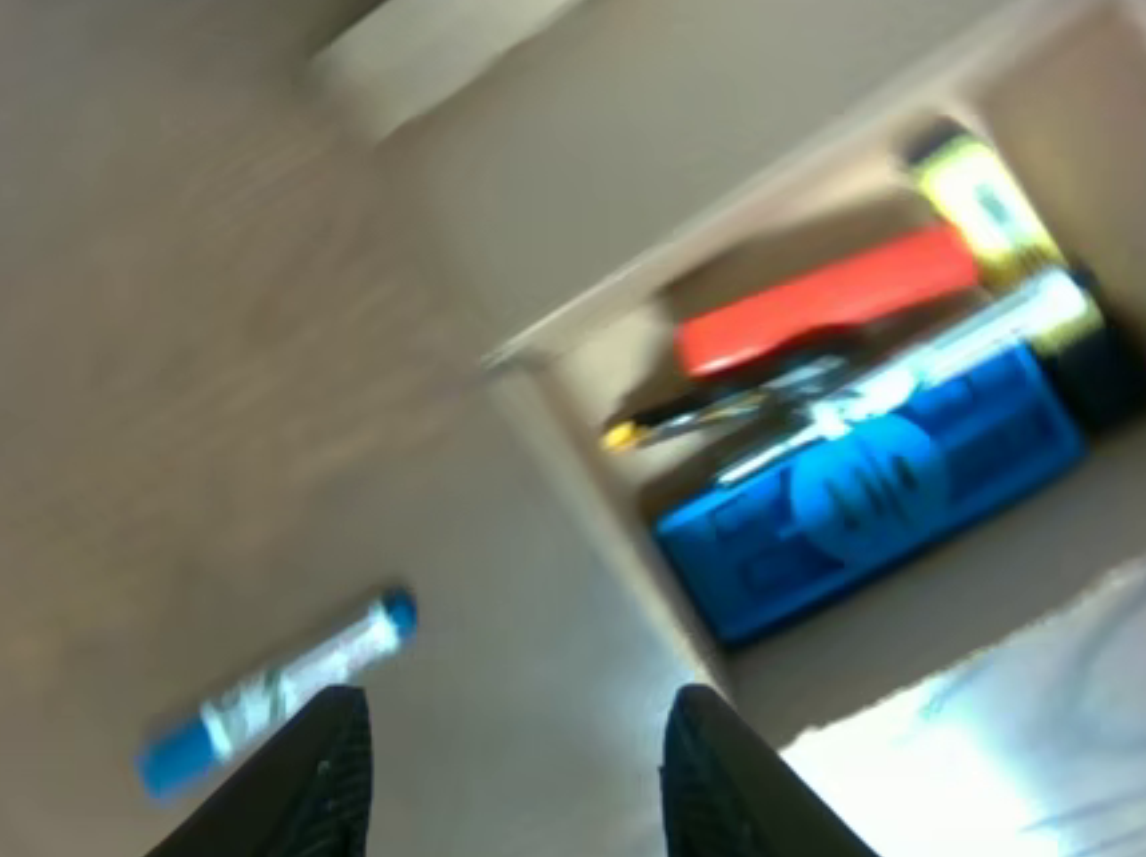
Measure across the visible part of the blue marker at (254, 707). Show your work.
True span ≈ 14.0 cm
Opposite edges: (142, 778), (414, 608)
Span in pixels = √((414 − 142)² + (778 − 608)²) = 321 px
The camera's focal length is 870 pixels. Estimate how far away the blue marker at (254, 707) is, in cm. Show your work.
Depth = focal length × true span ÷ span in pixels = 870 × 14.0 ÷ 321 = 37.9 cm
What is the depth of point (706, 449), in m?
0.336
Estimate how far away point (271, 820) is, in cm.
6.4
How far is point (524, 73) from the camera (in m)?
0.316
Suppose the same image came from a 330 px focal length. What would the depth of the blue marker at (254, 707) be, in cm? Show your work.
Depth = focal length × true span ÷ span in pixels = 330 × 14.0 ÷ 321 = 14.4 cm
